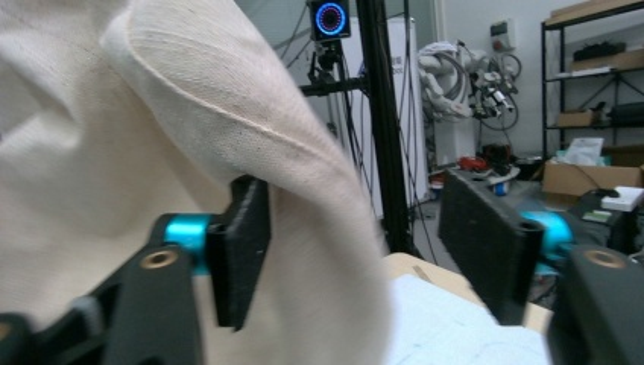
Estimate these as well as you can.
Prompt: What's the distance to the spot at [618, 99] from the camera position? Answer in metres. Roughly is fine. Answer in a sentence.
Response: Relative to the camera, the spot at [618, 99] sits at a depth of 2.6 meters.

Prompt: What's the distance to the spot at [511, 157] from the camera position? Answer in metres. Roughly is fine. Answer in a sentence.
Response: Relative to the camera, the spot at [511, 157] sits at a depth of 3.1 meters.

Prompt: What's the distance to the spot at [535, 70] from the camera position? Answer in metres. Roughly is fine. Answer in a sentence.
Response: Relative to the camera, the spot at [535, 70] sits at a depth of 2.9 meters.

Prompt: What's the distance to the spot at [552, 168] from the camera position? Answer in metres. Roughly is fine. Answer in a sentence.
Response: Relative to the camera, the spot at [552, 168] sits at a depth of 2.3 meters.

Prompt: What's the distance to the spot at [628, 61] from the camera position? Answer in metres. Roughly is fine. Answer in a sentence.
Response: Relative to the camera, the spot at [628, 61] sits at a depth of 2.4 meters.

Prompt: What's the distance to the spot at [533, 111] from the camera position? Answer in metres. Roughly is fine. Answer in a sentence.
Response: Relative to the camera, the spot at [533, 111] sits at a depth of 3.0 meters.

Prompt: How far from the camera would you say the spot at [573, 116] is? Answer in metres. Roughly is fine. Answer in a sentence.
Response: From the look of it, the spot at [573, 116] is 2.7 meters from the camera.

